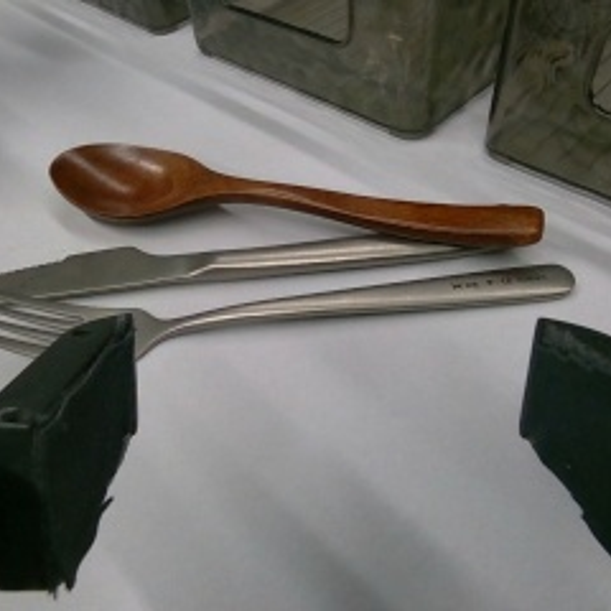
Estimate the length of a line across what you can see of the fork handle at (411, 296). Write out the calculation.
Real size: about 12.6 cm
Opposite edges: (172, 323), (574, 278)
Size in the image = sqrt((574 - 172)^2 + (323 - 278)^2) = 405 px
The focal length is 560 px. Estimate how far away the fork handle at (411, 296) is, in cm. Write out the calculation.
Depth = focal length * real size / size in the image = 560 * 12.6 / 405 = 17.4 cm
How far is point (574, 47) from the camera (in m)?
0.169
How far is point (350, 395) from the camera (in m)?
0.156
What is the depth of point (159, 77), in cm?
29.2
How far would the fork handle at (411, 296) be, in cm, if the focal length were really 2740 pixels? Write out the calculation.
Depth = focal length * real size / size in the image = 2740 * 12.6 / 405 = 85.2 cm
